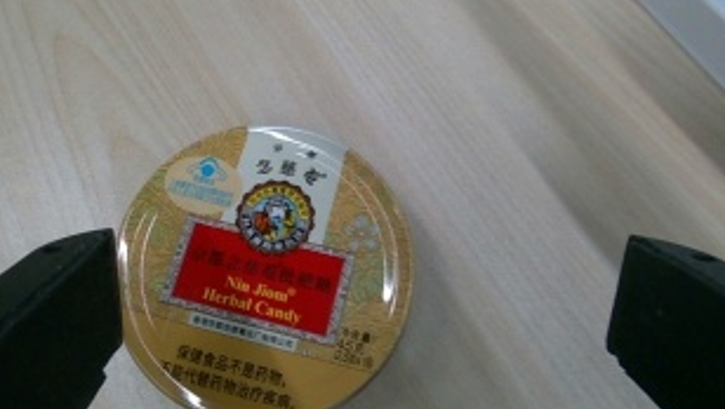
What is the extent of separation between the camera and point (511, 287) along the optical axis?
140mm

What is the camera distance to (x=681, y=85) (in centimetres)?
16.1

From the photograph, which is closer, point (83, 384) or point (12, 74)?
point (83, 384)

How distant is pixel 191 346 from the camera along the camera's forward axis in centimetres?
10.8

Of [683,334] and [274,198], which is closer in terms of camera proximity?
[683,334]

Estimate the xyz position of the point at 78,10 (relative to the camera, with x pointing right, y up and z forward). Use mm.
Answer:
(-93, 64, 159)

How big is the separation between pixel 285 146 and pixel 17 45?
0.341 ft

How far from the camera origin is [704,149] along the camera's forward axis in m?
0.155

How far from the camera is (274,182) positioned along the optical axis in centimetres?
12.0

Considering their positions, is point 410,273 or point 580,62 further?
point 580,62

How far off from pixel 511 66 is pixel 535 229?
0.167 feet

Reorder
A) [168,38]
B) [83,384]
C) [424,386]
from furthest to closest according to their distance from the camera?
[168,38]
[424,386]
[83,384]

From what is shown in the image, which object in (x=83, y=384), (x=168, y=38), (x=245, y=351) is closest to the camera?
(x=83, y=384)

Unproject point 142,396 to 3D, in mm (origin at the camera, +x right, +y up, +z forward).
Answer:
(-56, -49, 126)

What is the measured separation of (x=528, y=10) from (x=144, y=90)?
12.2 cm

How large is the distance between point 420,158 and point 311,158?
3.9cm

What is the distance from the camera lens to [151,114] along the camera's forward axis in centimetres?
14.9

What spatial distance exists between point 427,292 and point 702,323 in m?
0.070

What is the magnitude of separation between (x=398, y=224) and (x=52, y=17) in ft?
0.436

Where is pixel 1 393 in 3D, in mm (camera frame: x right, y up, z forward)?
(-41, -22, 54)

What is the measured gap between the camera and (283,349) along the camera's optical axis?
10.9cm

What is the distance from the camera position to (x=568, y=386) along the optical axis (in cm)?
13.3

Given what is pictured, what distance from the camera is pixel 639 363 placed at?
0.286 feet
